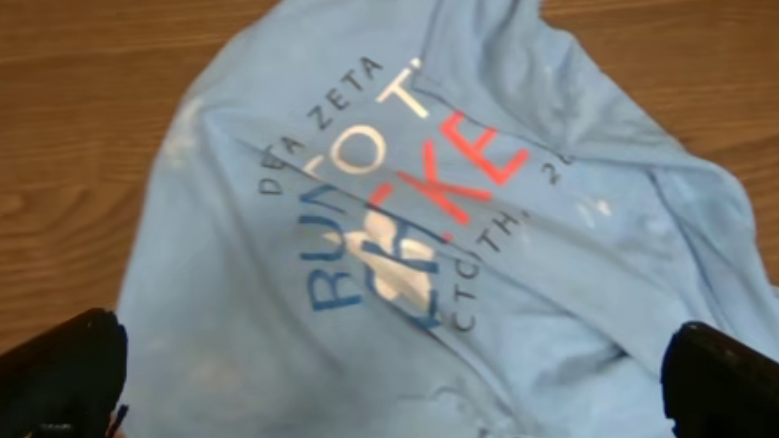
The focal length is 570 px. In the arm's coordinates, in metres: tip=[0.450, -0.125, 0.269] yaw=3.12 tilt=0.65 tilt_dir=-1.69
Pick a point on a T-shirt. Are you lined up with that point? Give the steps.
T-shirt: at (438, 241)
Where the gripper would land if it went straight down: (365, 275)
Error right in the picture ≈ 0.047 m
Error up in the picture ≈ 0.022 m
Picture right, in the arm's axes = (cos(yaw), sin(yaw)) = (cos(3.12), sin(3.12)) = (-1.000, 0.022)
Picture up, in the arm's axes = (-sin(yaw), cos(yaw)) = (-0.022, -1.000)
Move = error right · picture right + error up · picture up = 0.047 · (-1.000, 0.022) + 0.022 · (-0.022, -1.000) = (-0.047, -0.021) m
Target = tip + move = (0.450, -0.125) + (-0.047, -0.021) = (0.403, -0.146) m
Distance to move = √((-0.047)² + (-0.021)²) = 0.051 m
Lined up (within 0.02 m)? 0.051 ≥ 0.02, so no
